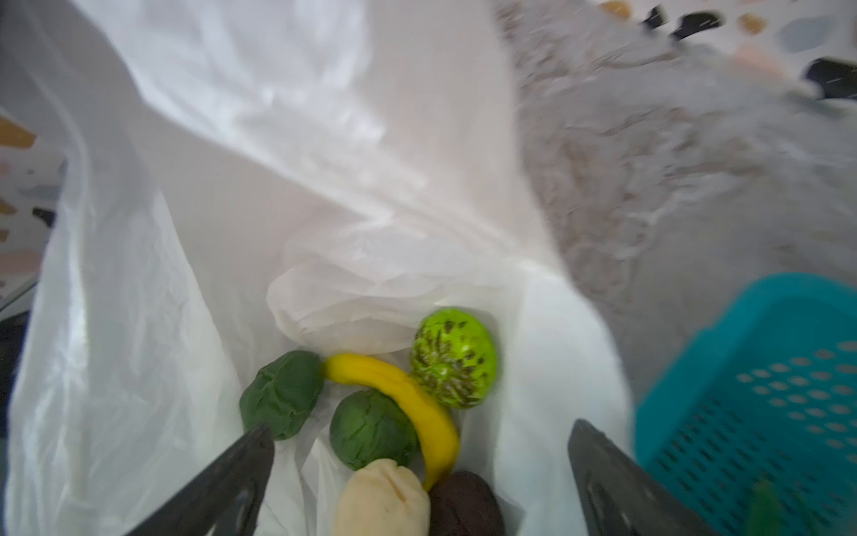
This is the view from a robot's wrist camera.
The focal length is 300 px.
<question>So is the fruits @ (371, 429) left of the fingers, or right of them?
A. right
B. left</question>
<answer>B</answer>
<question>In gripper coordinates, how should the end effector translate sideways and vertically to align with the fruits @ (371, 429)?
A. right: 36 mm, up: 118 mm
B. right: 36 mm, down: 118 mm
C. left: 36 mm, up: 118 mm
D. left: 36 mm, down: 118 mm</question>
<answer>D</answer>
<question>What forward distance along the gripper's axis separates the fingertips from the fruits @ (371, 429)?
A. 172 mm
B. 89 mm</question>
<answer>B</answer>
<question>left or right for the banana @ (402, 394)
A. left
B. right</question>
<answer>A</answer>
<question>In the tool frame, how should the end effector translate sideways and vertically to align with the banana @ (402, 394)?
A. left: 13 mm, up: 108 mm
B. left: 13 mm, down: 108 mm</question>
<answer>B</answer>
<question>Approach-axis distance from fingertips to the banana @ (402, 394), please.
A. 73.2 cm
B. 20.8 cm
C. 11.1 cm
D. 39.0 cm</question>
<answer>C</answer>
